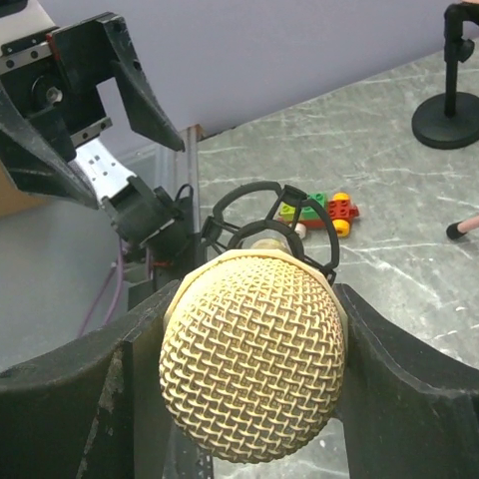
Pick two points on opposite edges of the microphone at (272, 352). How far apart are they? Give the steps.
Real size ≈ 4.2 cm
Edge pixels: (162, 340), (344, 361)
Size in the image = √((344 − 162)² + (361 − 340)²) = 183 px
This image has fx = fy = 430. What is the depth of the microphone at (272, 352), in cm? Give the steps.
Depth = focal length × real size / size in the image = 430 × 4.2 / 183 = 9.9 cm
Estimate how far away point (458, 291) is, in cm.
52.8
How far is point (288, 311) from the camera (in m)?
0.097
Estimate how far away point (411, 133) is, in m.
0.696
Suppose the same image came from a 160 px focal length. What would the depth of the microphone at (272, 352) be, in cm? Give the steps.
Depth = focal length × real size / size in the image = 160 × 4.2 / 183 = 3.7 cm
